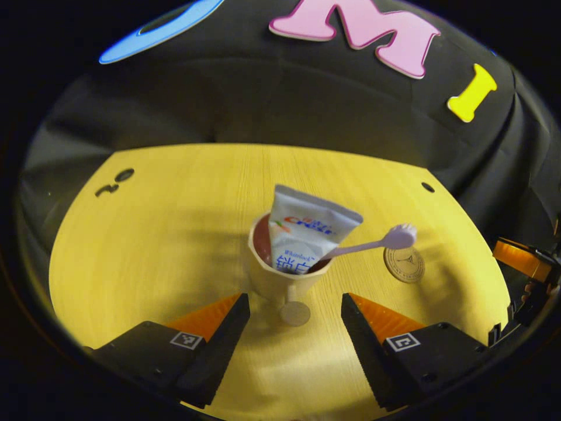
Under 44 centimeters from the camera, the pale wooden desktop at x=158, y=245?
yep

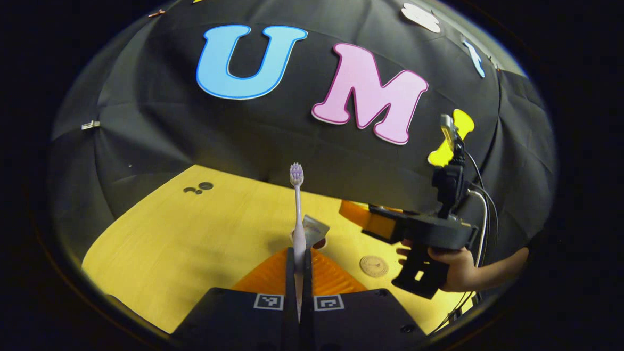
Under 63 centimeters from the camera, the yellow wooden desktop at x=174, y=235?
yep

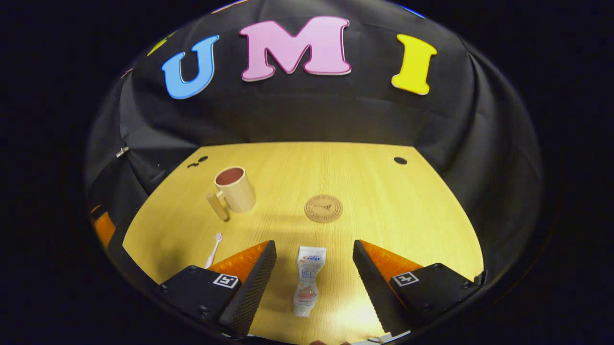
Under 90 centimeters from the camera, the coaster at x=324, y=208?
yep

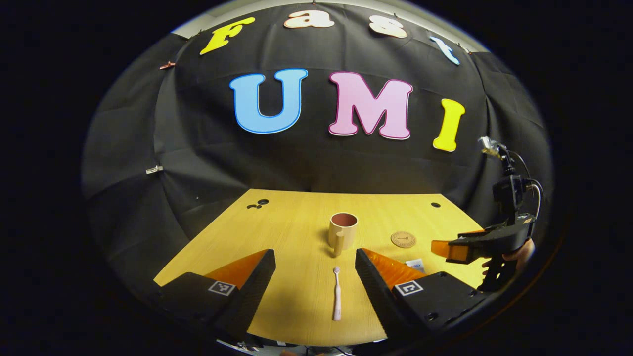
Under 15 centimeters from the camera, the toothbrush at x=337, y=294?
nope

